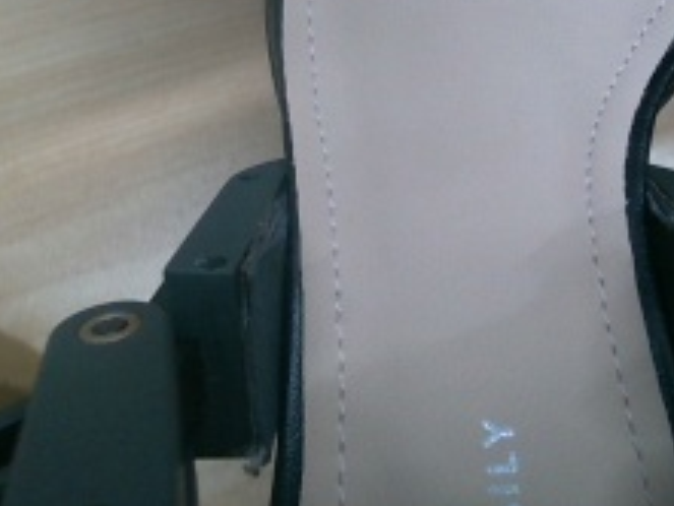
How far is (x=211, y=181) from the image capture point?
0.179 metres

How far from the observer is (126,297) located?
0.170 metres

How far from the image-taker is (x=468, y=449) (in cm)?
8.2

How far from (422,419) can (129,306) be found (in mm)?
38

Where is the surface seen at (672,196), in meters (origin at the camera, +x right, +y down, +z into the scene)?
(0.047, -0.008, 0.087)

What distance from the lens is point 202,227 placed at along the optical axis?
0.087 m

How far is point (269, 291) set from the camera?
0.087 metres

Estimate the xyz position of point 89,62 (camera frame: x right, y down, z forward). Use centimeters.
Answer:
(-6.6, -5.2, 18.8)

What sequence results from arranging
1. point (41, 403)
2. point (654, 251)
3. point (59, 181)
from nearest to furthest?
point (41, 403) → point (654, 251) → point (59, 181)

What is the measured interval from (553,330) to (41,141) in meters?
0.148

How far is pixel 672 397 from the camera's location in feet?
0.258

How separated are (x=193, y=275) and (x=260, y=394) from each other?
1.8 cm

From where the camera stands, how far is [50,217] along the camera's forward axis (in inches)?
6.92

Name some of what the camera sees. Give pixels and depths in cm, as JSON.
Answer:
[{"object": "beige insole", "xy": [471, 163], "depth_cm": 9.2}]

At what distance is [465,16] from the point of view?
96 millimetres

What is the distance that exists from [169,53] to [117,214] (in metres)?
0.049

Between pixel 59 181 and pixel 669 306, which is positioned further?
pixel 59 181

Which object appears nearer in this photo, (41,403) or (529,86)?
(41,403)
